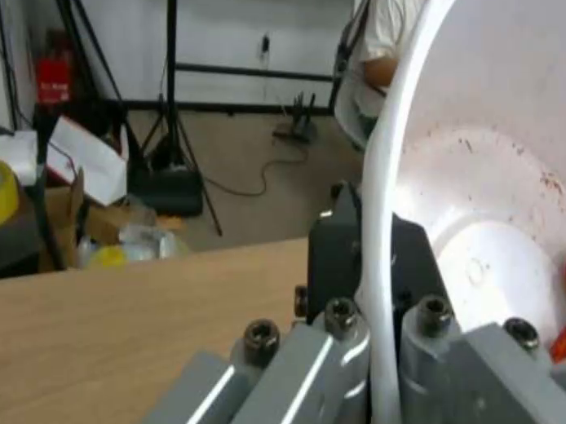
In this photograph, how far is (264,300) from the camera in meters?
0.591

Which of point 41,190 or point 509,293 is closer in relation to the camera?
point 509,293

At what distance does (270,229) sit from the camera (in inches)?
85.25

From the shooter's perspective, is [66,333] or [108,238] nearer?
[66,333]

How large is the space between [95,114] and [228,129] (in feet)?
2.791

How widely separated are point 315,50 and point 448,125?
2.961 metres

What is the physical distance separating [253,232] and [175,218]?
1.274ft

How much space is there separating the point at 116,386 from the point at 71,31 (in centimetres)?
227.9

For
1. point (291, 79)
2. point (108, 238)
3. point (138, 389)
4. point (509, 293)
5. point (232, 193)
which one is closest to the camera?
point (509, 293)

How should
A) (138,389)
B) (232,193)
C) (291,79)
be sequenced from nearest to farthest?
1. (138,389)
2. (232,193)
3. (291,79)

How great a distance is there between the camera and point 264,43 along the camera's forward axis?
287.3 centimetres

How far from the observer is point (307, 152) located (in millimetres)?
2861

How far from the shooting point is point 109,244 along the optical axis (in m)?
1.644

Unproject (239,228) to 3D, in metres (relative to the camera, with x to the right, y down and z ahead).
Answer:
(-0.221, 0.067, 2.119)

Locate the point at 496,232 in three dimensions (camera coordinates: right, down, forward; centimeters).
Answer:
(11.6, 0.8, 20.4)

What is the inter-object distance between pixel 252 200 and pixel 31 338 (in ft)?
6.052

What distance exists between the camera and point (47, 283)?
0.544 metres

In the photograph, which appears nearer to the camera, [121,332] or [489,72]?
[489,72]

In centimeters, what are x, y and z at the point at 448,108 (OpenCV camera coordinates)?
(8.8, -4.1, 20.3)

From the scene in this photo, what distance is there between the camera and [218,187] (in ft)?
7.689

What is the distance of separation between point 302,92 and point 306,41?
29.0 centimetres

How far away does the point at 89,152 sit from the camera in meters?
1.755

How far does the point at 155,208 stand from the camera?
6.425 feet
